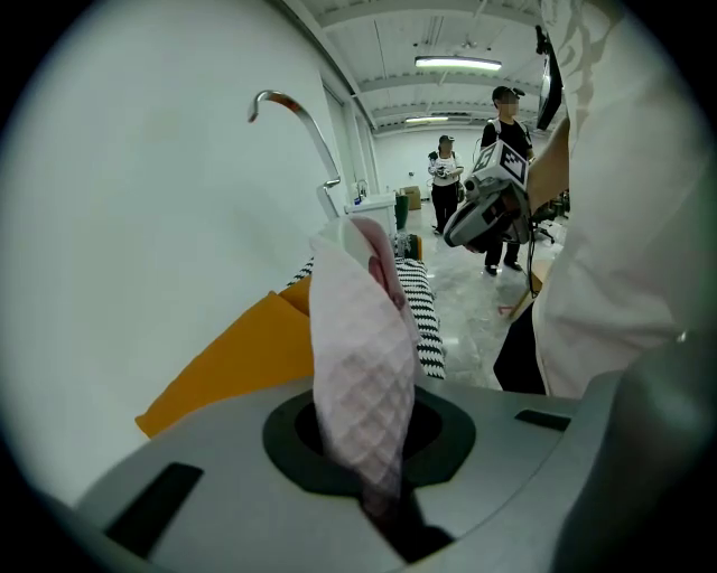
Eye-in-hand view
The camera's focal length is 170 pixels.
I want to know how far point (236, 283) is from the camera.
About 51.3 centimetres.
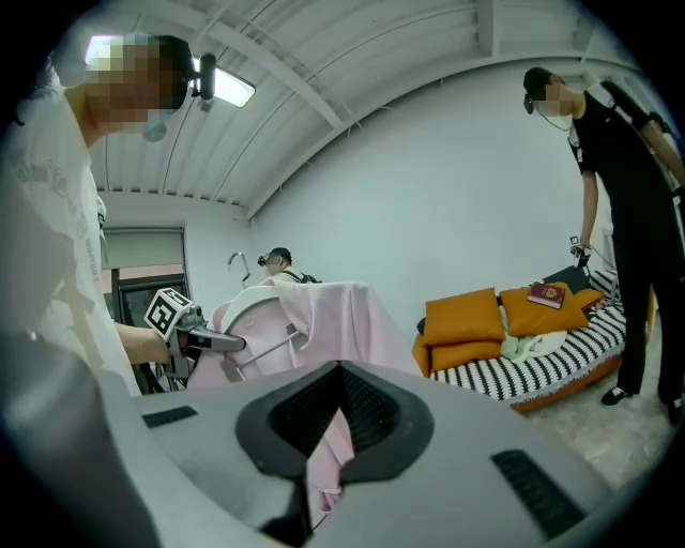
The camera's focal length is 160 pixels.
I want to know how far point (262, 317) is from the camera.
About 27.7 centimetres.
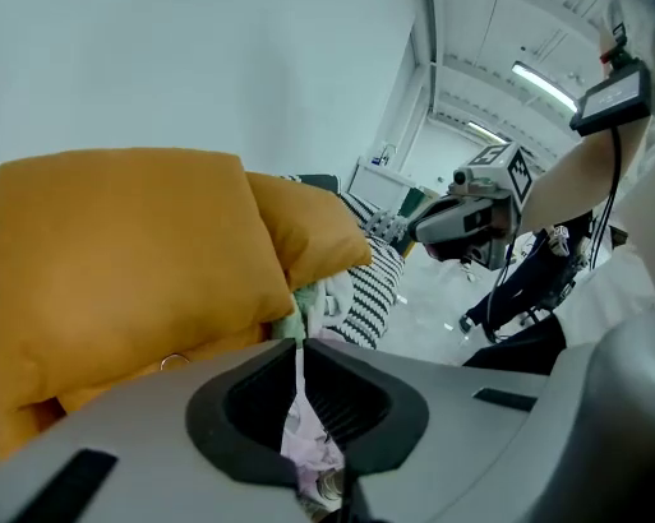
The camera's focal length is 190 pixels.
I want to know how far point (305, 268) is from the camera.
About 47.7 centimetres.
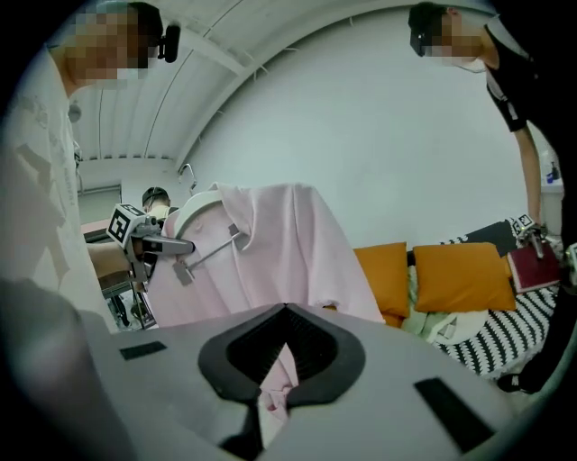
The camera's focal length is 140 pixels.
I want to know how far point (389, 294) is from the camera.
About 48.1 centimetres.
